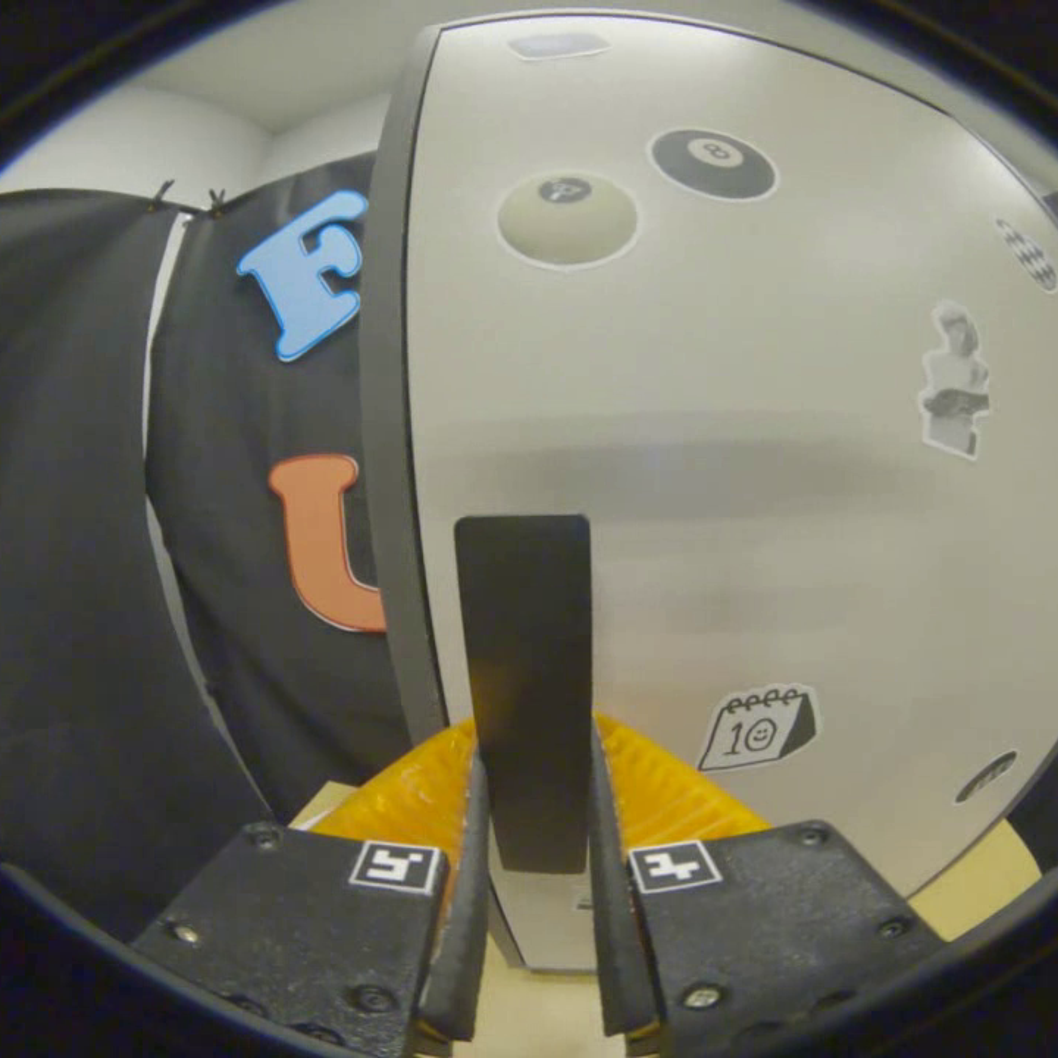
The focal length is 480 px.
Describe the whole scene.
A wide-angle view looks past a two-fingered gripper toward a large, silvery, door-like panel with several stickers, including pool balls and a calendar page. To the left, a black curtain carries big colourful letters, and pale walls and a ceiling are visible above it.
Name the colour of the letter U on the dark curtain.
Orange
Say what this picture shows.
A gripper with two fingers is positioned around a black rectangular piece on the front of a silvery panel decorated with stickers.
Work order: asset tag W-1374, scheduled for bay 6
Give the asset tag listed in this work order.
W-1374
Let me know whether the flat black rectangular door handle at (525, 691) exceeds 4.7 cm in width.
no
